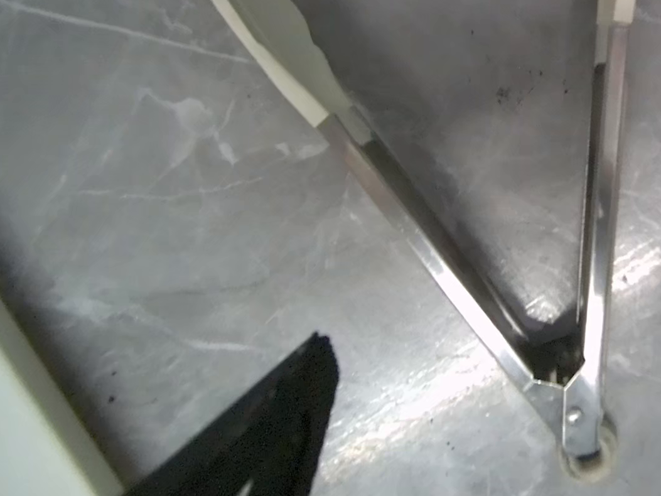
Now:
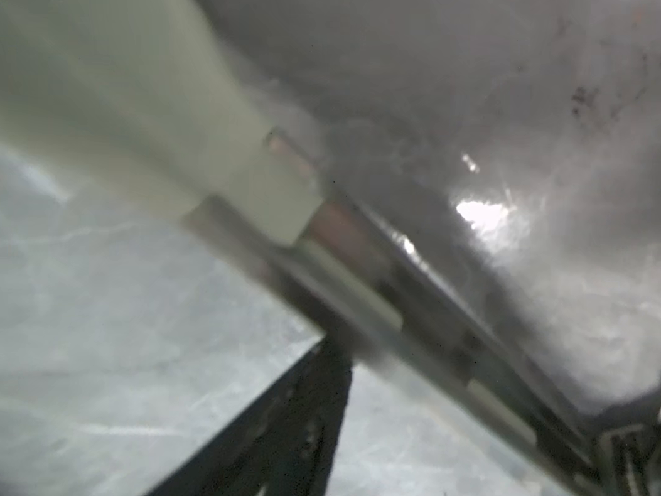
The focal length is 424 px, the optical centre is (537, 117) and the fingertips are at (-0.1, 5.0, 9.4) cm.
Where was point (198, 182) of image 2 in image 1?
[327, 107]
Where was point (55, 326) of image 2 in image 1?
[202, 252]
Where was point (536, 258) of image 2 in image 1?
[486, 195]
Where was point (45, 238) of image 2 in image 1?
[216, 188]
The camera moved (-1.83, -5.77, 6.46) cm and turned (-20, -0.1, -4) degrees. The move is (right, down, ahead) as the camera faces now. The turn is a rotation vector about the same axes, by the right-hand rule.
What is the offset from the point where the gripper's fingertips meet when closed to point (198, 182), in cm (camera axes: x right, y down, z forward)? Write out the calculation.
Match in image 1: (327, 107)
Lens distortion: small
Corrected for the turn = (327, 107) rotated by (20, 0.1, 4) degrees = (318, -65)
Parallax in y = -65 − 182 = -247 px
Pixels from centre = -65 − 117 = -182 px
Depth = (focal length × move down − pixels from centre × move ahead) ÷ parallax = (424 × (-5.77) − (-182) × 6.46) ÷ (-247) = (-2446.48 − (-1175.72)) ÷ (-247) = -1270.76 ÷ (-247) = 5.1 cm
Right of the camera = (x − centre x) × depth ÷ focal length = (198 − 537) × 5.1 ÷ 424 = -4.1 cm
Down from the camera = (y − centre y) × depth ÷ focal length = (182 − 117) × 5.1 ÷ 424 = 0.8 cm
Offset = (right, down, depth) − fingertips = (-4.1, 0.8, 5.1) − (-0.1, 5.0, 9.4) = (-4.0, -4.2, -4.3) cm
Is that point where the fingertips would close? no
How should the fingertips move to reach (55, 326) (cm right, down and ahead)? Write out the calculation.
Match in image 1: (202, 252)
Lens distortion: small
Corrected for the turn = (202, 252) rotated by (20, 0.1, 4) degrees = (213, 77)
Parallax in y = 77 − 326 = -249 px
Pixels from centre = 77 − 117 = -40 px
Depth = (focal length × move down − pixels from centre × move ahead) ÷ parallax = (424 × (-5.77) − (-40) × 6.46) ÷ (-249) = (-2446.48 − (-258.4)) ÷ (-249) = -2188.08 ÷ (-249) = 8.8 cm
Right of the camera ≈ -10.1 cm
Down from the camera ≈ 4.1 cm
Offset = (right, down, depth) − fingertips = (-10.1, 4.1, 8.8) − (-0.1, 5.0, 9.4) = (-10.0, -0.9, -0.6) cm
Is that point where the fingertips would close? no
